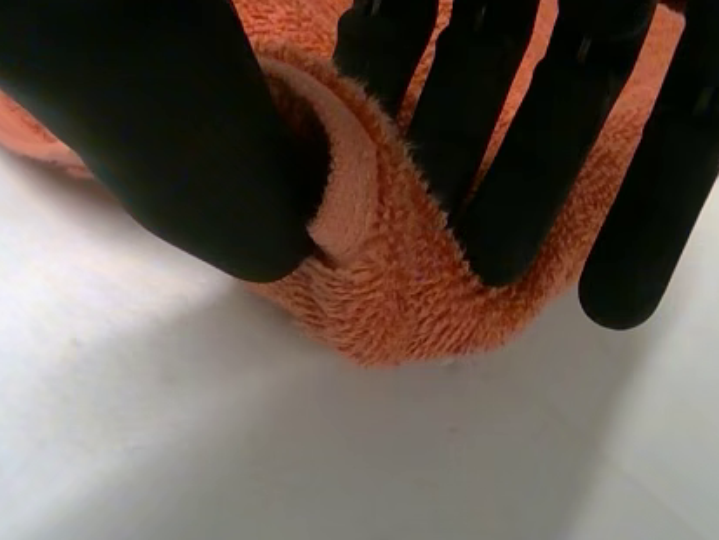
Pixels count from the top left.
I'd like the distance from the camera to the spot at pixel <194, 284>.
143 mm from the camera.
What's the z-distance of the spot at pixel <587, 446> from the camera?
It's roughly 139 mm from the lens.
Guess how far the spot at pixel <603, 478> is from the lens.
About 136 mm from the camera.
Looking at this photo, what's the depth of the spot at pixel <317, 518>?
The camera is 121 mm from the spot at pixel <317, 518>.
Please report the distance between the lens and the spot at pixel <180, 427>.
Maybe 126 mm.
